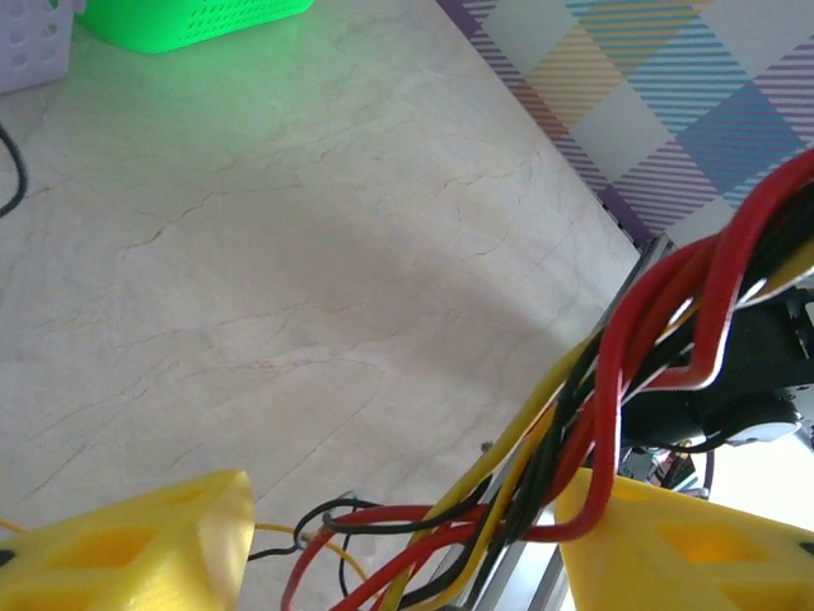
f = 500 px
In this view, is the perforated lilac basket near column 34, row 26 located to the right of the fingertips? (yes/no)
Answer:
no
Based on the image, should the gripper go left or right to retreat from the green basket near column 148, row 26?
Answer:
right
Moving the gripper 0.1 m ahead, are its fingertips carried past the green basket near column 148, row 26? (yes/no)
Answer:
no
Suppose the gripper extends 0.11 m forward. Do the fingertips end up short of the point level with the perforated lilac basket near column 34, row 26? (yes/no)
Answer:
yes
